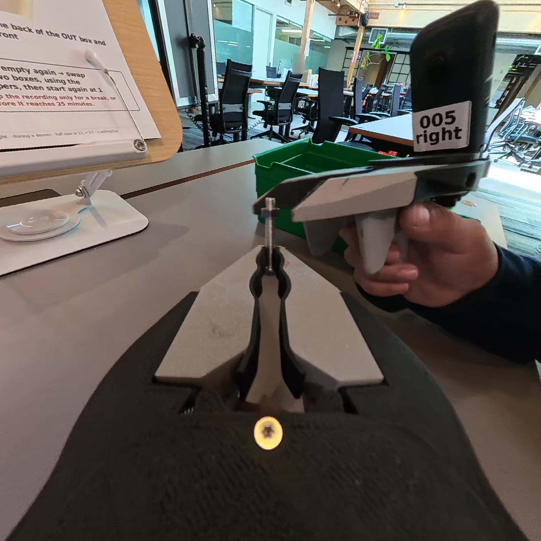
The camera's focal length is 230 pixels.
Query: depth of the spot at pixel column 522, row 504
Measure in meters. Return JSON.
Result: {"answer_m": 0.150}
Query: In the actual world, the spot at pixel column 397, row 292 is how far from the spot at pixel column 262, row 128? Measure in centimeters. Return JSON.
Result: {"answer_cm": 516.0}
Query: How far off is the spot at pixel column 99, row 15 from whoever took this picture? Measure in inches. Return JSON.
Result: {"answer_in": 9.4}
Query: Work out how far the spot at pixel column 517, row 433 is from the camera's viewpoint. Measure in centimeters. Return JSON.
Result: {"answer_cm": 18.3}
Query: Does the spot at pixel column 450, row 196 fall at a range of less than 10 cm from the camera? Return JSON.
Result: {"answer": false}
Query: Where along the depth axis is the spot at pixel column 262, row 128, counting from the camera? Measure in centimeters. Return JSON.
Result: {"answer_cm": 453.7}
